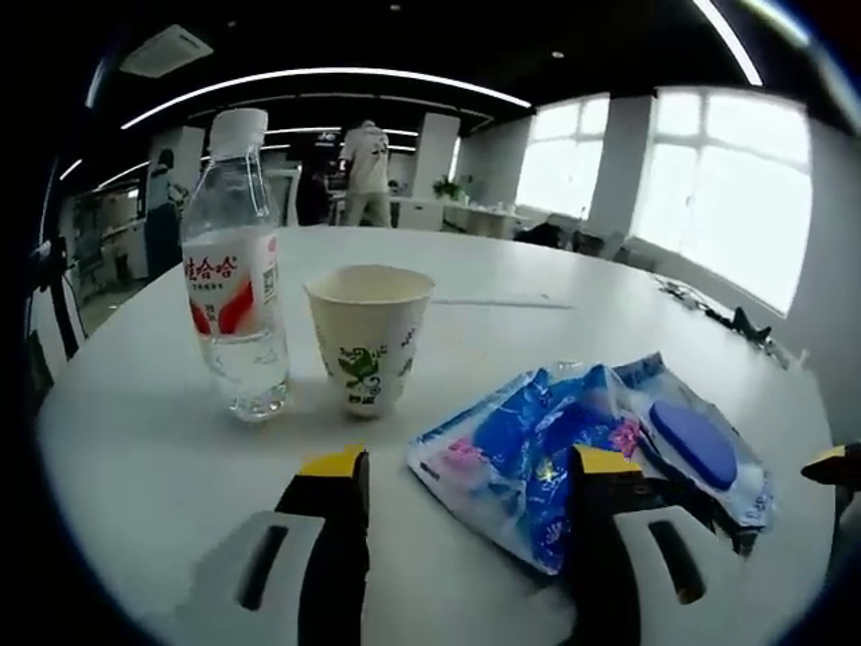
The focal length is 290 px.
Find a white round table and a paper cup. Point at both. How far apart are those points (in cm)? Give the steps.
White round table: at (538, 290), depth ~ 48.3 cm
Paper cup: at (369, 337), depth ~ 13.8 cm
Gap in the image plane ~ 20.0 cm
Depth gap = 48.3 - 13.8 = 34.5 cm
Straight-line distance = sqrt(gap in the image plane**2 + depth gap**2) = sqrt(20.0**2 + 34.5**2) = 39.9 cm
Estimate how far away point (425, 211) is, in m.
2.812
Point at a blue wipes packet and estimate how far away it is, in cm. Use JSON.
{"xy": [538, 458], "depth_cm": 13.2}
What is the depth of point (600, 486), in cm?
6.5
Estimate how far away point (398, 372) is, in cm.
16.1
